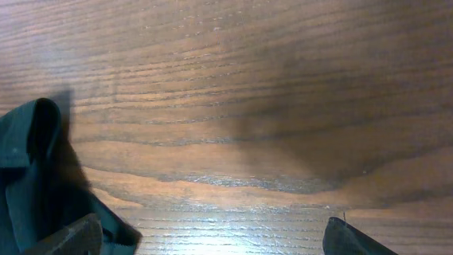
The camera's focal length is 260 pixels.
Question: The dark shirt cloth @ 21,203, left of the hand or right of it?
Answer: left

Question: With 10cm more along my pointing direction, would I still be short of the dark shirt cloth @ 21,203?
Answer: no

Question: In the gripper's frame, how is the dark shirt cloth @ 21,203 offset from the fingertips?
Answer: left by 13.7cm; down by 4.4cm; forward by 7.5cm

